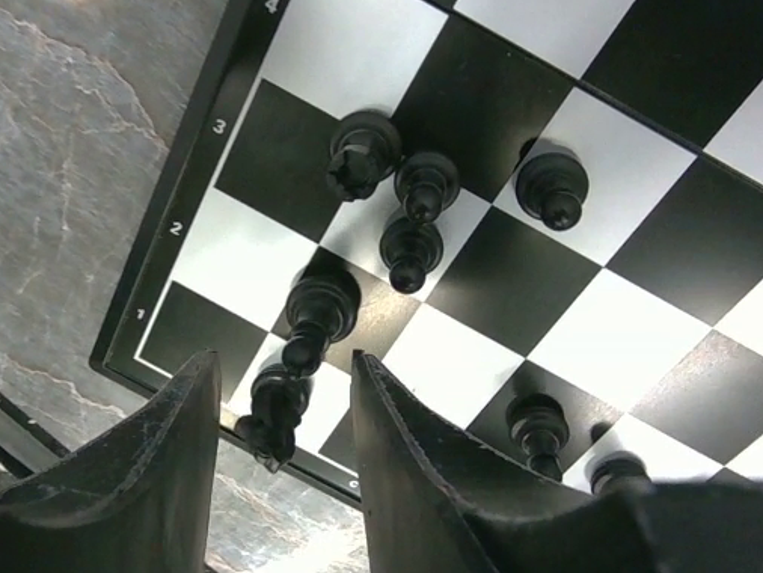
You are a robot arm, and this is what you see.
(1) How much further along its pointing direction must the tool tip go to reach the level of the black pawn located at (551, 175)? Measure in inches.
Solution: 1 in
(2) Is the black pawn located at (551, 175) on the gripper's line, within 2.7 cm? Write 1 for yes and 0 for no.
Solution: 0
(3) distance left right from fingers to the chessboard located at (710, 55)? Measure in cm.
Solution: Right: 9 cm
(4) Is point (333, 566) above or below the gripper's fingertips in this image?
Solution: Below
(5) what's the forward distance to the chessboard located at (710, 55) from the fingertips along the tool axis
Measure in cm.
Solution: 4 cm
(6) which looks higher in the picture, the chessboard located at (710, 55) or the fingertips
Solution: The chessboard located at (710, 55)
